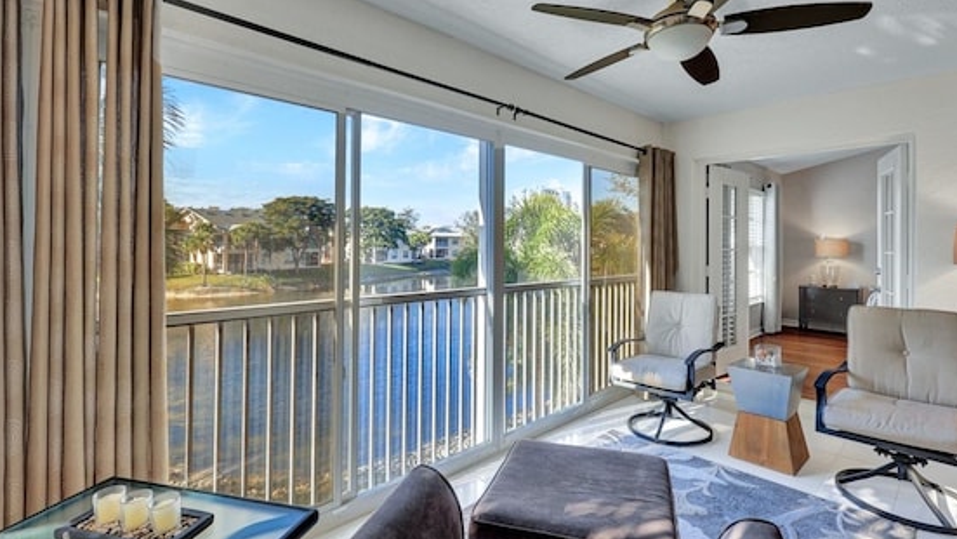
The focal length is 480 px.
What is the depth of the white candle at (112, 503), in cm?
116.9
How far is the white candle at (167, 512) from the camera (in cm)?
116.1
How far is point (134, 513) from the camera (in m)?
1.155
